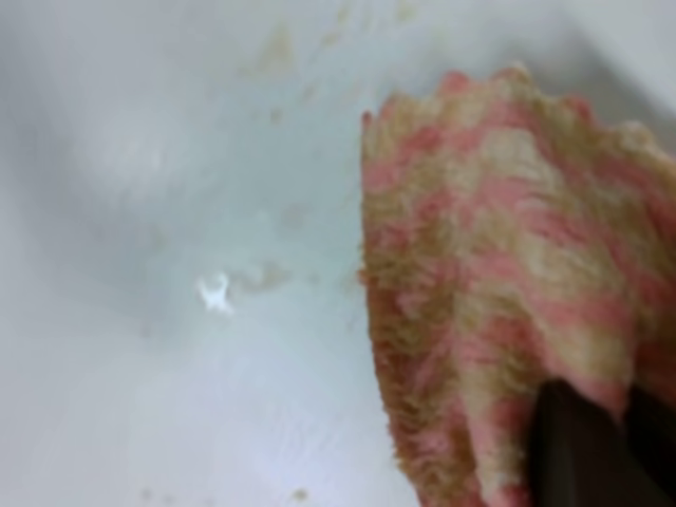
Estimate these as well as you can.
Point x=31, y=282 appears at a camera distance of 15.1 cm.
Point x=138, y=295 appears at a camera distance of 13.7 cm.
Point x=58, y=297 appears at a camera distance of 14.8 cm.
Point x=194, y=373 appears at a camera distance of 13.5 cm.
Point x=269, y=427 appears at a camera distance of 13.1 cm.
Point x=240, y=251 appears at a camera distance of 12.4 cm.
